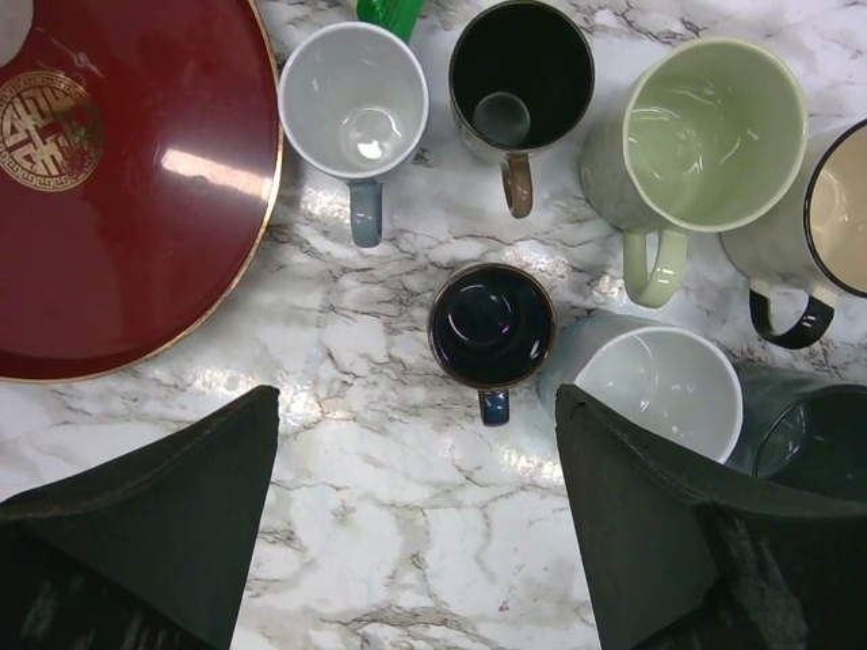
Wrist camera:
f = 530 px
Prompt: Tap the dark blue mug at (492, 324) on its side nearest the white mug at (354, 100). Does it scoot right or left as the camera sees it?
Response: Right.

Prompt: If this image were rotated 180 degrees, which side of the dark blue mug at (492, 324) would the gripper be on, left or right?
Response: Right.

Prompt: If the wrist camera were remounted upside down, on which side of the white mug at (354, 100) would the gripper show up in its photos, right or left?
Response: Left.

